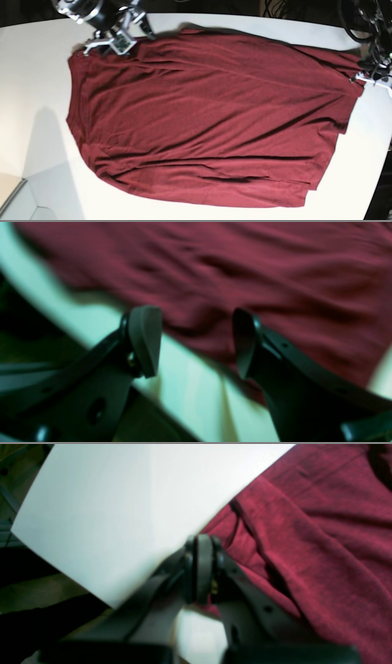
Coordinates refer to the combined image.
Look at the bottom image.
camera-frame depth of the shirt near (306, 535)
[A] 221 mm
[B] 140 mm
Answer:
B
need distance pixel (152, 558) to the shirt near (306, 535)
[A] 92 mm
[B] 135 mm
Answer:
B
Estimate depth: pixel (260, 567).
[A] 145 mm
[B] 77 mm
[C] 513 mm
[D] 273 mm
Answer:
A
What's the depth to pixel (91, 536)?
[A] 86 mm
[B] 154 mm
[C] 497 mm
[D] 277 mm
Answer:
B
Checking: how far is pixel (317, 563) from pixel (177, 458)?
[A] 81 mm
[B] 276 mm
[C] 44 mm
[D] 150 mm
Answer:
D
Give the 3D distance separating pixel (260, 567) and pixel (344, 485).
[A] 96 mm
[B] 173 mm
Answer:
A
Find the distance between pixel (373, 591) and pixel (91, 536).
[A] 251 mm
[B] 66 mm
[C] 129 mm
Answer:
A
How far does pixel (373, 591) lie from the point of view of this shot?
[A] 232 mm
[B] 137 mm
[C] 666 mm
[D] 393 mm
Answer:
B
